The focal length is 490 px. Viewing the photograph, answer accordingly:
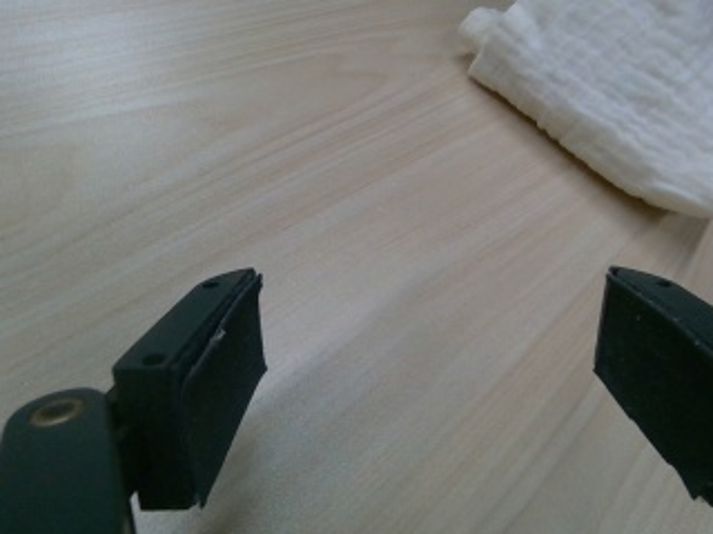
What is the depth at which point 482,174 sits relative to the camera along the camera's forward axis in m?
0.203

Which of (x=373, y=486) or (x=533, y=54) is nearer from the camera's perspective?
(x=373, y=486)

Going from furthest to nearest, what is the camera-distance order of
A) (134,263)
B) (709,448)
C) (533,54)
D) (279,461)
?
(533,54), (134,263), (279,461), (709,448)

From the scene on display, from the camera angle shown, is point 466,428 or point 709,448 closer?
point 709,448

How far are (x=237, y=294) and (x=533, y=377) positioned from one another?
10.7 centimetres

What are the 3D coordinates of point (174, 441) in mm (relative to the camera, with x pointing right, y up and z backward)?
(-24, -23, -66)

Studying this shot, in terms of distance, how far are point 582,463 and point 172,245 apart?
141mm

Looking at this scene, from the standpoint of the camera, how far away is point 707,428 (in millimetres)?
67

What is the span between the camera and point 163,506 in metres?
0.069

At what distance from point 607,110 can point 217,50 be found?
175 mm

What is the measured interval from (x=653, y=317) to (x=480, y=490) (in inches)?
3.02

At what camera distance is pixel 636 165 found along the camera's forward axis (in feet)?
0.674

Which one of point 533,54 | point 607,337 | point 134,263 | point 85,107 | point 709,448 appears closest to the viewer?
point 709,448

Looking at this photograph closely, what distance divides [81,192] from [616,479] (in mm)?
186

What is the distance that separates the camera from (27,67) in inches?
7.11

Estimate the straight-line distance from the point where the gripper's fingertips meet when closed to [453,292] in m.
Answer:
0.056

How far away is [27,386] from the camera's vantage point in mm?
122

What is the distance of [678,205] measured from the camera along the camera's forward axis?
0.201 m

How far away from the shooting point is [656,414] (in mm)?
78

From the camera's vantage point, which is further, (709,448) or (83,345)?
(83,345)

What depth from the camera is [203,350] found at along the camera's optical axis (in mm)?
73

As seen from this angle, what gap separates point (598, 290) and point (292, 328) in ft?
0.386

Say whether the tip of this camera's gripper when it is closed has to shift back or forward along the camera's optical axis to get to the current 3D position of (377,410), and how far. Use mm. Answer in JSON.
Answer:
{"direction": "forward", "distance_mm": 24}

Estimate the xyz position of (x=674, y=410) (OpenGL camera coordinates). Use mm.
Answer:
(51, -23, -74)

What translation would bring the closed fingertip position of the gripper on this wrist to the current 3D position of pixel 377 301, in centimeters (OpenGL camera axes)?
(-0.9, -0.4, -4.4)

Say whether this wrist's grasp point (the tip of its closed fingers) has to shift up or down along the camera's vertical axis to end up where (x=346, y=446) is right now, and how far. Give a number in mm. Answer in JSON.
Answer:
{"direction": "down", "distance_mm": 41}

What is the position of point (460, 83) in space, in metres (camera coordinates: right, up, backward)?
(0.052, 0.092, -0.238)
